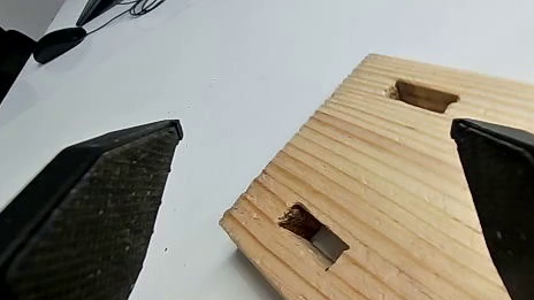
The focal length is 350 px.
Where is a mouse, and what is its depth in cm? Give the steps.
Position in the image: (55, 43)
Opposite edges: (34, 55), (82, 28)
Apparent span = √((82 − 34)² + (55 − 28)²) = 55 px
Actual span ≈ 10.8 cm
Distance from the camera = focal length × actual span ÷ apparent span = 350 × 10.8 ÷ 55 = 68.7 cm
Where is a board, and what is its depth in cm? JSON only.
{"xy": [357, 221], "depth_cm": 14.8}
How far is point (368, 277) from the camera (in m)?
0.131
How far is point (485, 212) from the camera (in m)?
0.082
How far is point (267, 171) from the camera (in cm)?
18.8
